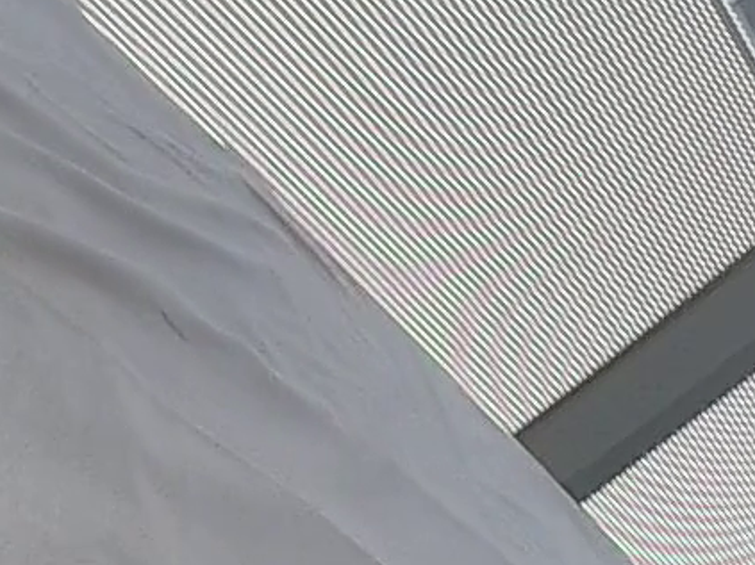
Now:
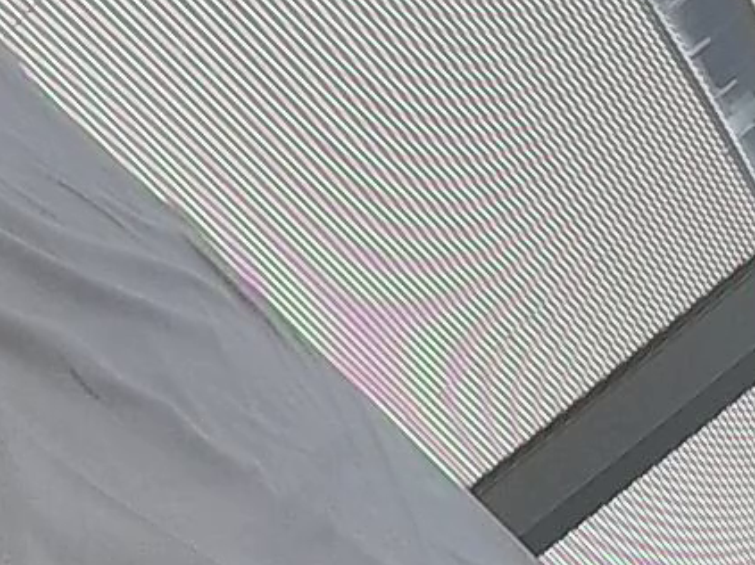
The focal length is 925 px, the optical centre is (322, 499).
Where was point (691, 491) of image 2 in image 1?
[727, 442]
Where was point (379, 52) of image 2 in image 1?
[429, 0]
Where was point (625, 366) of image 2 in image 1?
[665, 317]
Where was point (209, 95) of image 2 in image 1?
[260, 41]
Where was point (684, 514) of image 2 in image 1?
[719, 465]
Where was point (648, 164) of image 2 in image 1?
[693, 117]
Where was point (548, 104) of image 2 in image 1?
[596, 54]
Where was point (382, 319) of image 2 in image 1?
[427, 266]
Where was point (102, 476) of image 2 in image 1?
[194, 414]
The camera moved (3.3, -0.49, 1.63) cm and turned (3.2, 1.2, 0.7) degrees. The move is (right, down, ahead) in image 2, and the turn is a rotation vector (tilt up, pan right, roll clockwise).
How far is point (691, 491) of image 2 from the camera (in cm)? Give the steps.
Match in image 1: (727, 442)
Lens distortion: too large to triangulate
Depth ~ 154.9 cm
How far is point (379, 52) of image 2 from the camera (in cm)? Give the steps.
Match in image 1: (429, 0)
Lens distortion: too large to triangulate
Depth ~ 110.6 cm
